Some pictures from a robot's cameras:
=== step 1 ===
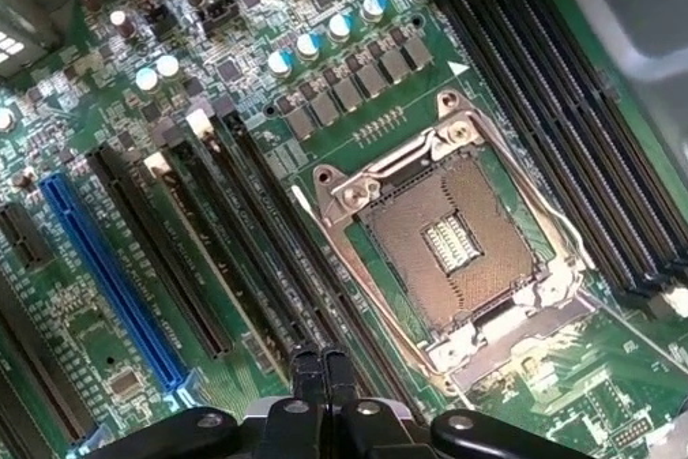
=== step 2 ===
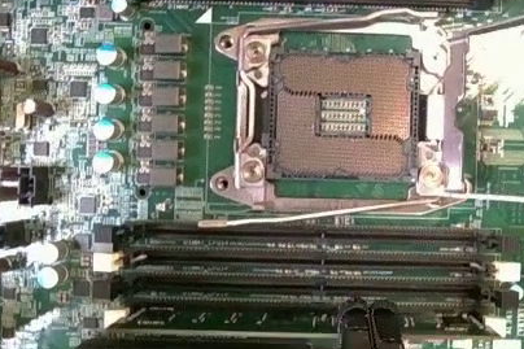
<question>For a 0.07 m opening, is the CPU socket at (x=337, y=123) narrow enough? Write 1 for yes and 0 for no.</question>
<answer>1</answer>
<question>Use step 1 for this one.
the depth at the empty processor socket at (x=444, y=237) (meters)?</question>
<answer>Approximately 0.205 m.</answer>
